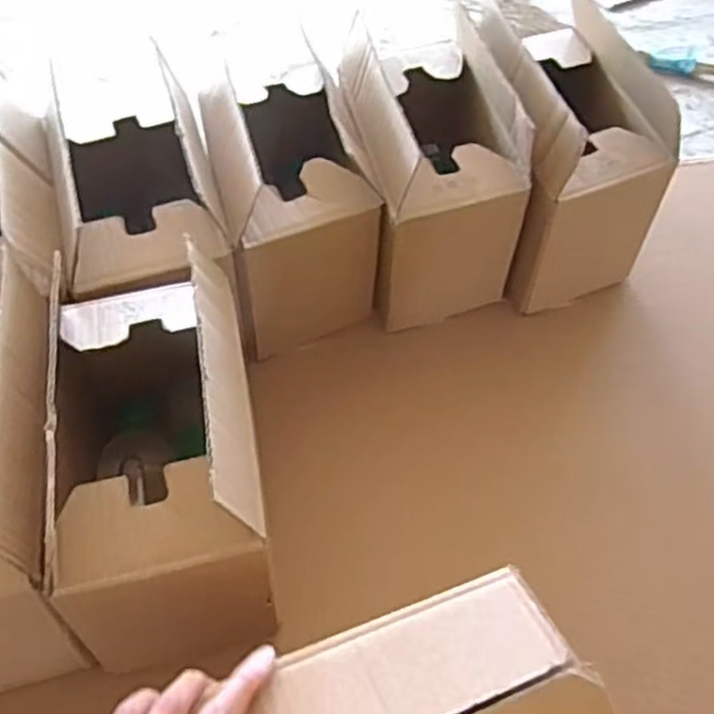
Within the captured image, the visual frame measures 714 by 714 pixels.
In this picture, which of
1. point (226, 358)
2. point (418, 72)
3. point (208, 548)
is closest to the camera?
point (208, 548)

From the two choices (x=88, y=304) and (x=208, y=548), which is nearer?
(x=208, y=548)

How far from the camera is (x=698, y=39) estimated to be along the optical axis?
8.225 feet

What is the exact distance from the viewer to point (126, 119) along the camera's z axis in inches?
26.89

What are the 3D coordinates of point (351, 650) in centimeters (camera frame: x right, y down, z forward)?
(-0.3, 15.9, 41.2)

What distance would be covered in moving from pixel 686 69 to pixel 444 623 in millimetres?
2392

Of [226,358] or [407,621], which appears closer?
[407,621]

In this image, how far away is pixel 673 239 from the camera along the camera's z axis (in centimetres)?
100.8

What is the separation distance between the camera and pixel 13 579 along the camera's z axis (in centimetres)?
45.7

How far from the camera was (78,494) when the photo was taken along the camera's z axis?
0.468m

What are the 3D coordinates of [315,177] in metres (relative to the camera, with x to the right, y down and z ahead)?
(-0.036, -0.155, 0.646)

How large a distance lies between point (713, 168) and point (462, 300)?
1.433 ft

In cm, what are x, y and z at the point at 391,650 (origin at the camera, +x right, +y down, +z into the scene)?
(1.9, 15.8, 40.8)

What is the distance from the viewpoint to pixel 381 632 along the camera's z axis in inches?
16.49

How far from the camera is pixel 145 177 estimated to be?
695 mm

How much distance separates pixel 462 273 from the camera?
29.13 inches

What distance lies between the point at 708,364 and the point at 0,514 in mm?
858

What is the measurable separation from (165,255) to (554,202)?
334 mm

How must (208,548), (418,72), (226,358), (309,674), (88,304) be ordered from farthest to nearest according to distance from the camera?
(418,72) → (88,304) → (226,358) → (208,548) → (309,674)

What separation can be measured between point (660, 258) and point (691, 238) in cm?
4.5

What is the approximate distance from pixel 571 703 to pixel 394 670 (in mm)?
92

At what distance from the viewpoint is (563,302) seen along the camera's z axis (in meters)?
0.775

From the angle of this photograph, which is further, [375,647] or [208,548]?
[208,548]
